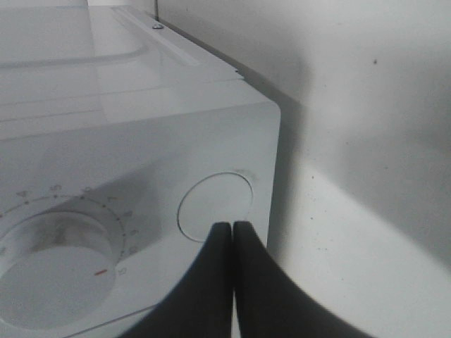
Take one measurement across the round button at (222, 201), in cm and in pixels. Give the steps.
Real span ~ 3.5 cm
Edges: (177, 221), (252, 188)
Span in pixels = sqrt((252 - 177)**2 + (221 - 188)**2) = 82 px
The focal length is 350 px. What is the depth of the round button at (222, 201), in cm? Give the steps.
Depth = focal length * real span / span in pixels = 350 * 3.5 / 82 = 14.9 cm
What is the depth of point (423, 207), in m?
0.110
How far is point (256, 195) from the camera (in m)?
0.155
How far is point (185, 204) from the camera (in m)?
0.139
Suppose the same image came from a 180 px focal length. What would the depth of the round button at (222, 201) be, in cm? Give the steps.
Depth = focal length * real span / span in pixels = 180 * 3.5 / 82 = 7.7 cm
